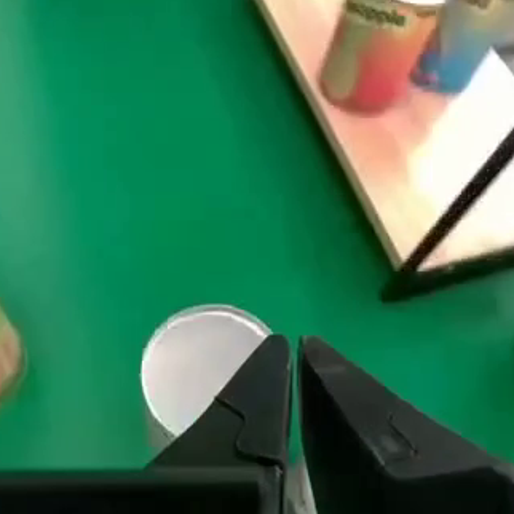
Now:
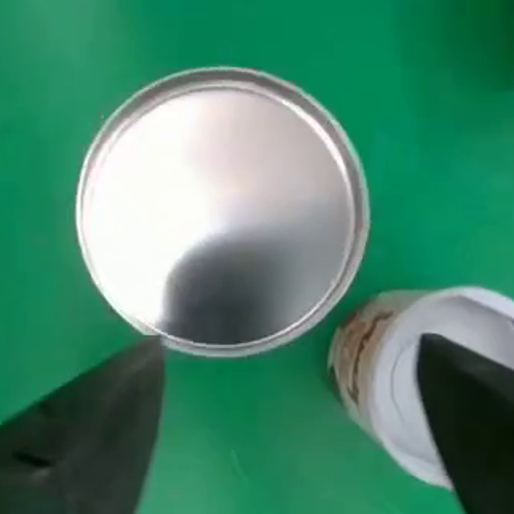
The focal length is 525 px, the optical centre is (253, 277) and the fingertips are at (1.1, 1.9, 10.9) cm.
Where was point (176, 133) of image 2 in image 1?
[195, 338]
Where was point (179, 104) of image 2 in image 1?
[189, 322]
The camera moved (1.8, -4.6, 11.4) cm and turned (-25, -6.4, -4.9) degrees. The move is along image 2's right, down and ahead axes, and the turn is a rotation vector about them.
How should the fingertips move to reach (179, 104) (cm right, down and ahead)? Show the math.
Match in image 1: (189, 322)
Lens distortion: small
Corrected for the turn = (189, 322) rotated by (25, 6.4, 4.9) degrees = (253, 82)
Shift in x = 253 − 179 = 74 px
Pixels from centre = 253 − 253 = 0 px
Depth = (focal length × move right − pixels from centre × move ahead) ÷ shift = (525 × 1.8 − 0 × 11.4) ÷ 74 = (945 − 0) ÷ 74 = 945 ÷ 74 = 12.8 cm
Right of the camera = (x − centre x) × depth ÷ focal length = (179 − 253) × 12.8 ÷ 525 = -1.8 cm
Down from the camera = (y − centre y) × depth ÷ focal length = (104 − 277) × 12.8 ÷ 525 = -4.2 cm
Offset = (right, down, depth) − fingertips = (-1.8, -4.2, 12.8) − (1.1, 1.9, 10.9) = (-2.9, -6.1, 1.9) cm
Is that point where the fingertips would close? no
